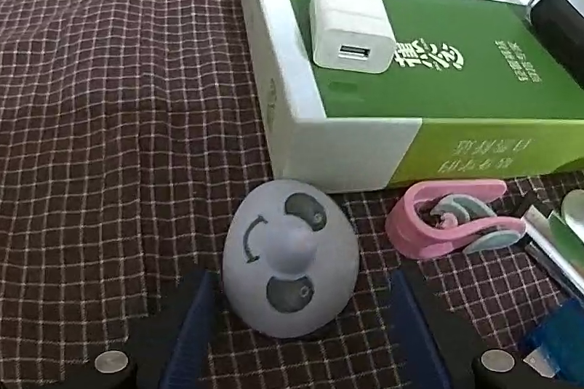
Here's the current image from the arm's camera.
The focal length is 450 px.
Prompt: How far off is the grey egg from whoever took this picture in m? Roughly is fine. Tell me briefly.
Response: In camera coordinates, the grey egg has a depth of 0.11m.

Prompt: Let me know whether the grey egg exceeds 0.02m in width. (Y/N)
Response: Y

